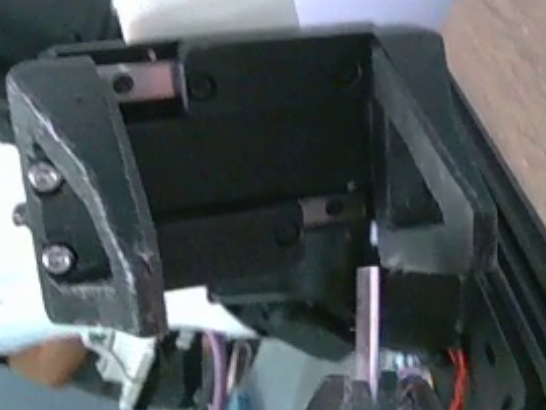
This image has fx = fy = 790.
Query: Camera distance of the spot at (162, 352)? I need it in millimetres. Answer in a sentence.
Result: The spot at (162, 352) lies at roughly 1409 millimetres from the camera.
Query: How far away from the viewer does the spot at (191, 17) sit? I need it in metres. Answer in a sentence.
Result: The camera is separated from the spot at (191, 17) by 0.215 metres.
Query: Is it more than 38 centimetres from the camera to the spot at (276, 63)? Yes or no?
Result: No.
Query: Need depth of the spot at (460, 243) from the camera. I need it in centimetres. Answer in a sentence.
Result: The spot at (460, 243) has a depth from the camera of 16.2 centimetres.
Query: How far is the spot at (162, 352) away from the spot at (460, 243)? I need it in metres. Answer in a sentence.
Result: The distance of the spot at (162, 352) from the spot at (460, 243) is about 1.289 metres.
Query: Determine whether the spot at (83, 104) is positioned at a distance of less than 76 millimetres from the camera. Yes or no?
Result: No.
